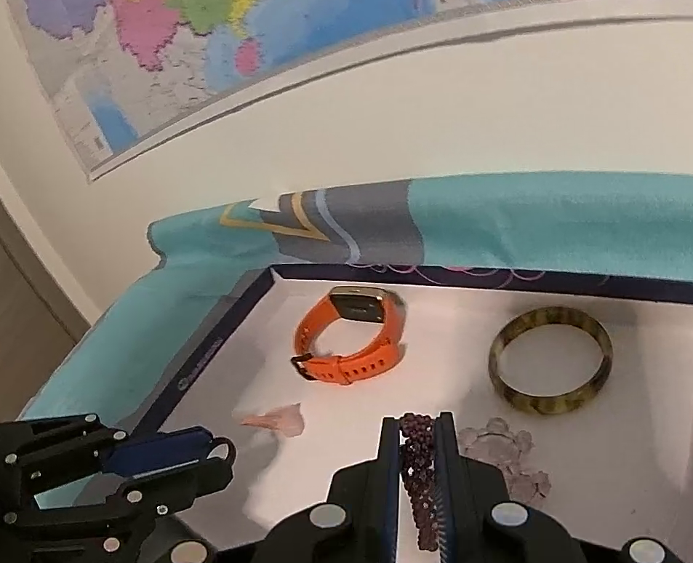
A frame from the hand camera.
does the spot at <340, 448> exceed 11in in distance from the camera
No.
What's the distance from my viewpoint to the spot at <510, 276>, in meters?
Somewhere near 0.219m.
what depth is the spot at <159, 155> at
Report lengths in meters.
Approximately 0.507m.
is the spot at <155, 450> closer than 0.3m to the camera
Yes.
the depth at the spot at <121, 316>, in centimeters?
Looks like 49.4cm.
